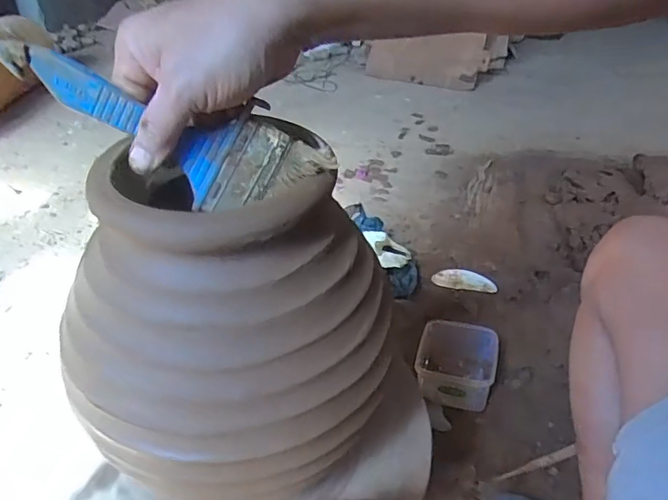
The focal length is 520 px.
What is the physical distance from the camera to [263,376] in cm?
34.6

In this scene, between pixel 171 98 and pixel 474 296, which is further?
pixel 474 296

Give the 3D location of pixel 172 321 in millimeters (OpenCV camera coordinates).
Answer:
(-105, 46, 334)

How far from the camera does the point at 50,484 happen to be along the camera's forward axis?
79.0 cm

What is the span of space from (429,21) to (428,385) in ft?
2.336

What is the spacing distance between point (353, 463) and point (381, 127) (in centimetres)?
139.6

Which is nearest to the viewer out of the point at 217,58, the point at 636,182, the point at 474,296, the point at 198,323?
the point at 217,58

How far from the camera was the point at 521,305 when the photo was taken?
108.7cm

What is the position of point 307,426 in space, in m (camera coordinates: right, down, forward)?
(-0.019, 0.126, 0.369)

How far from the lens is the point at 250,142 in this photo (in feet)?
1.101

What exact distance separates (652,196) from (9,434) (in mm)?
1399

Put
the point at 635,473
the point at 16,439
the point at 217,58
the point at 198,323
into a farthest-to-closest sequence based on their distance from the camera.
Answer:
the point at 16,439
the point at 635,473
the point at 198,323
the point at 217,58

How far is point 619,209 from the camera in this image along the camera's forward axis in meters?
1.216

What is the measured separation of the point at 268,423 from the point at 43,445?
26.88 inches

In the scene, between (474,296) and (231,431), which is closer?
(231,431)

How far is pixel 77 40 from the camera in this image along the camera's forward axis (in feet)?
8.252

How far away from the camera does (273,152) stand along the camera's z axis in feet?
1.116

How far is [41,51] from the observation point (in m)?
0.298

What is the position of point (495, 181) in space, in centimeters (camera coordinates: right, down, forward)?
(46.5, -19.8, 148.2)

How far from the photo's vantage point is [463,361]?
96.3 cm

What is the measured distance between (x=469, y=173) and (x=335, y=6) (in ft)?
4.361

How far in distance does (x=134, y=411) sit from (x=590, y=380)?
1.488 ft

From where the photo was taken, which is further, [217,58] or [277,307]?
[277,307]
